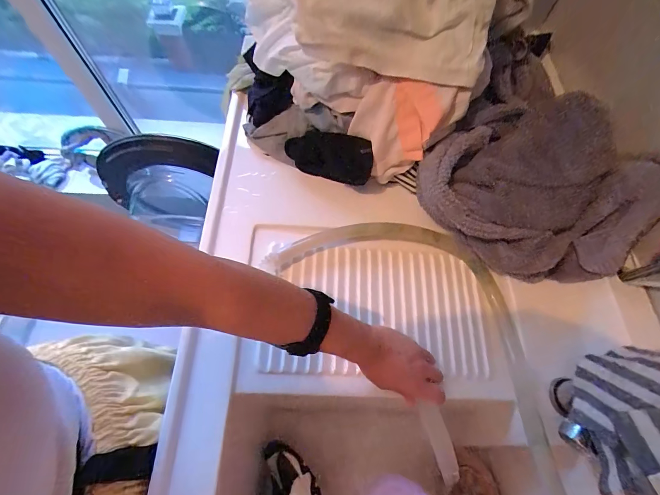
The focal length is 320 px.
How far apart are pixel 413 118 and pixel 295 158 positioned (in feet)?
0.66

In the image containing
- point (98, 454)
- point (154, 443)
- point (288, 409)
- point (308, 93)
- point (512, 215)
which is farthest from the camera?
point (288, 409)

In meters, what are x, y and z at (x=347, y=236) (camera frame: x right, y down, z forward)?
(0.027, -0.018, 0.499)

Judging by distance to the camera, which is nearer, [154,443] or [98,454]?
[98,454]

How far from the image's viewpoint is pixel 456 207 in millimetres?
443

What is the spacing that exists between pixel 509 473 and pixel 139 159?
3.477ft

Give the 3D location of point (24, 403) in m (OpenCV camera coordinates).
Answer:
(-0.205, 0.105, 0.215)

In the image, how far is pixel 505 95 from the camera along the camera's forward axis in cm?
50.0

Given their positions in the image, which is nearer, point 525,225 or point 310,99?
point 525,225

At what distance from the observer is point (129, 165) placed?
2.838ft

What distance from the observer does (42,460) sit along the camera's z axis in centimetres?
23.4

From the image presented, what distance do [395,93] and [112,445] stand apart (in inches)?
21.42

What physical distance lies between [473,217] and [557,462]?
344 millimetres

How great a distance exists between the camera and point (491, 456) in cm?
54.0

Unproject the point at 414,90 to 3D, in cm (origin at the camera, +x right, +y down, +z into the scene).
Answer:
(11.8, -21.9, 44.8)

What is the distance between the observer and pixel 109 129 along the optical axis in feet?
3.80

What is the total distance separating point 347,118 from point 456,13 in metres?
0.18

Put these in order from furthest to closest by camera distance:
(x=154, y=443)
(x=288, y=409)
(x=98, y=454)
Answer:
(x=288, y=409) > (x=154, y=443) > (x=98, y=454)

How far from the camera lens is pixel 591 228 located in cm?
44.3

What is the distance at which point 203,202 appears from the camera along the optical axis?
36.65 inches

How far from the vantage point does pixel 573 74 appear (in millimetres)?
702

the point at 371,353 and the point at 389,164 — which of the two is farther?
the point at 389,164

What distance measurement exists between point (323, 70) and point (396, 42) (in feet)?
0.35
